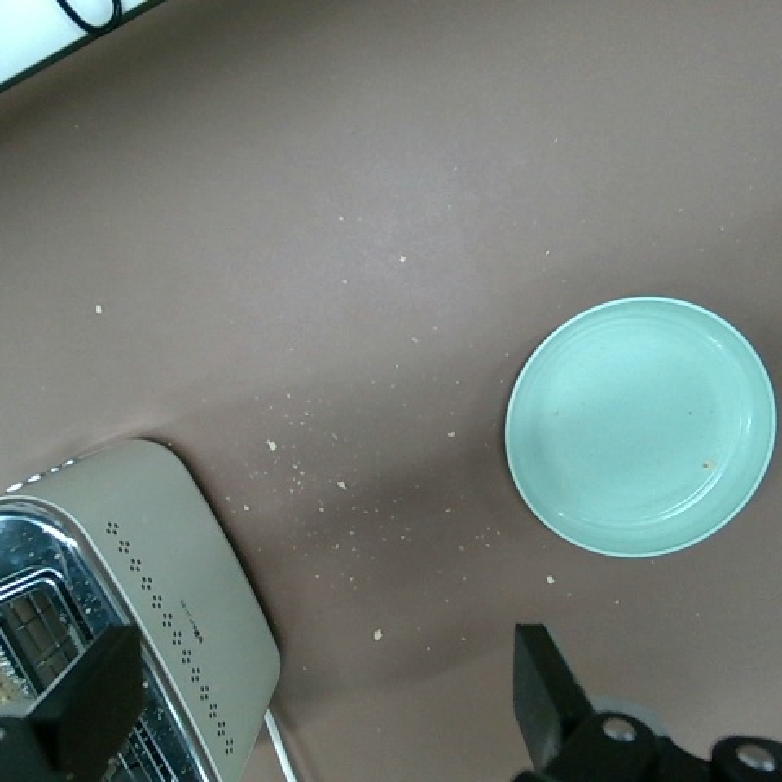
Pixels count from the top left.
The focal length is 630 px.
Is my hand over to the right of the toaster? Yes.
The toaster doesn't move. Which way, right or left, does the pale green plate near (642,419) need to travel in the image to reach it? left
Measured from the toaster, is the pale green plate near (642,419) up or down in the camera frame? up
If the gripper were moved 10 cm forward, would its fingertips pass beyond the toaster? No.
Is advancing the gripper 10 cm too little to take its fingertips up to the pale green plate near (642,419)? Yes.
